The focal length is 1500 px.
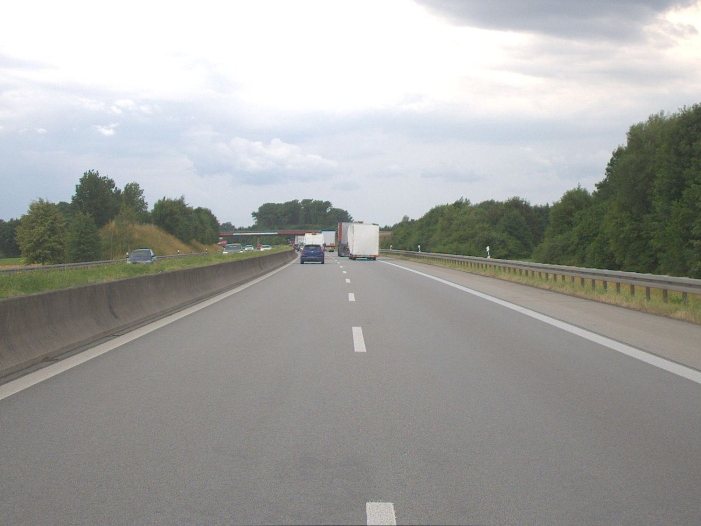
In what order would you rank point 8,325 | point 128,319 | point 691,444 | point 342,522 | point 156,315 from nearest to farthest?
point 342,522, point 691,444, point 8,325, point 128,319, point 156,315

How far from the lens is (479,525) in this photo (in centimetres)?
809

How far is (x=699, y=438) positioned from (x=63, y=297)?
11.1 meters

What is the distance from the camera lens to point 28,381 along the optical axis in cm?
1607

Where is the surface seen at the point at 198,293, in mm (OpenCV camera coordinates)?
(-3644, 734, 35942)

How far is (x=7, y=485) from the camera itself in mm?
9345

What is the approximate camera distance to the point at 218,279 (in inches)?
1670

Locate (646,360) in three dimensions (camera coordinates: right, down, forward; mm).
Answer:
(3719, 1226, 18878)

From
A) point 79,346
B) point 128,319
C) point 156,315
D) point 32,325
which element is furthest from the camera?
point 156,315

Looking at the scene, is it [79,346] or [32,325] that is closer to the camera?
[32,325]

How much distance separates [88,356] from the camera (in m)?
19.3

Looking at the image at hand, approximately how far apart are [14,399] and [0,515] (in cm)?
614

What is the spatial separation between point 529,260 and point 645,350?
131 ft

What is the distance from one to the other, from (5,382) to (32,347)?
6.03 ft

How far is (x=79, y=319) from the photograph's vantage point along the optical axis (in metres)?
21.2

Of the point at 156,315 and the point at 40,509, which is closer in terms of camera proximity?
the point at 40,509

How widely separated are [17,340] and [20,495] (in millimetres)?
8684

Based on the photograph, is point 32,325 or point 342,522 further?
point 32,325

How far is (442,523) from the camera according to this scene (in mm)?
8190

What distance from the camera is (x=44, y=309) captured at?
19033mm

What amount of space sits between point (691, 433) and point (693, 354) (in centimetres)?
814

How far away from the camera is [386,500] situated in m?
8.87

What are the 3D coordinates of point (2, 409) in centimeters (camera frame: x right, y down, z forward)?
(-313, 131, 1350)
